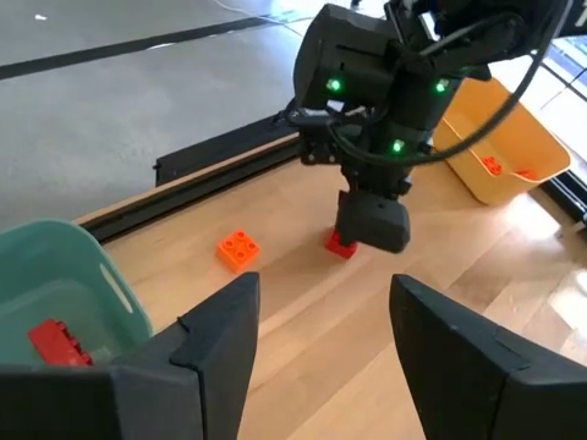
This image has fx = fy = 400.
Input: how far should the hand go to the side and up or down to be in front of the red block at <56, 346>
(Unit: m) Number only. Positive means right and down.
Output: -0.187, 0.133
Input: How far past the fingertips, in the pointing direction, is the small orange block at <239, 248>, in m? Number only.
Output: 0.277
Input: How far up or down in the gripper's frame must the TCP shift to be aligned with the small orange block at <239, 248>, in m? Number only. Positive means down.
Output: 0.107
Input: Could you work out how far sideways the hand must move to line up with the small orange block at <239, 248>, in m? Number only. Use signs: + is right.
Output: -0.063
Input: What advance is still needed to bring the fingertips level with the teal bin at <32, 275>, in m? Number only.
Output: 0.197
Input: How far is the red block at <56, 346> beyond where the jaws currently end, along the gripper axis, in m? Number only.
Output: 0.150
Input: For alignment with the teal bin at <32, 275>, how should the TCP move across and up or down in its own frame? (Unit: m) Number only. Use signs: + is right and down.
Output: -0.226, 0.097
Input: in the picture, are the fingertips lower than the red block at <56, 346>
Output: no
